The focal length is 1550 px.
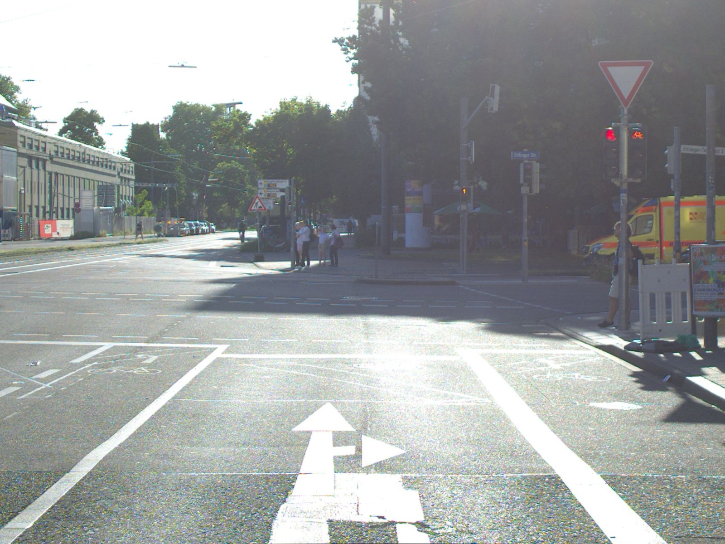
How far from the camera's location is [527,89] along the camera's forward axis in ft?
191

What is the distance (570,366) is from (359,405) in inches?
207

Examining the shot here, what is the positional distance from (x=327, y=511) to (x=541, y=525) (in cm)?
122

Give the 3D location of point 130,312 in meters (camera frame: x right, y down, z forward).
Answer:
(-4.02, 0.70, 26.96)

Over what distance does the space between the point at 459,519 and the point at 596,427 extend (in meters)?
4.40

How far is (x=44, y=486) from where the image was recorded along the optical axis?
911 cm

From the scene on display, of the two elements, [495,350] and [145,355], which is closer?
[145,355]

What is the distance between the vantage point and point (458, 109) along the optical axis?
6119cm

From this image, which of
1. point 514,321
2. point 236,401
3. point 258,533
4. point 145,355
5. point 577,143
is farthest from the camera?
point 577,143

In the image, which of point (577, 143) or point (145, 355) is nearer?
point (145, 355)

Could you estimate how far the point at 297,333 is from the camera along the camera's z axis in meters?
23.2

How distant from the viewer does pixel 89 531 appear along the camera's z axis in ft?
25.6

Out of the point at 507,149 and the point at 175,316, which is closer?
the point at 175,316

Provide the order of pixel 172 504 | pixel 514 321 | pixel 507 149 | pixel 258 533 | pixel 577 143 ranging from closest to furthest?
pixel 258 533, pixel 172 504, pixel 514 321, pixel 577 143, pixel 507 149

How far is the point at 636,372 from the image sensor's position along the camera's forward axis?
57.6ft

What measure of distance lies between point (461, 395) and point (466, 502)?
5.66m

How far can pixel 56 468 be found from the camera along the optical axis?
967 centimetres

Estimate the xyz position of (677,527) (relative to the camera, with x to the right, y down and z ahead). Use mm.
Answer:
(1667, 1347, 8216)

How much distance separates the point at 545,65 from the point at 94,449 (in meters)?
54.2

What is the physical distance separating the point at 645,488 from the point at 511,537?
1792 millimetres

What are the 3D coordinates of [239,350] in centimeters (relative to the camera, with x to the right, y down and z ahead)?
(-154, 98, 1955)

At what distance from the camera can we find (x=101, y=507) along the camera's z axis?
330 inches

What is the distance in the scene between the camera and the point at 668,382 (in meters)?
16.4
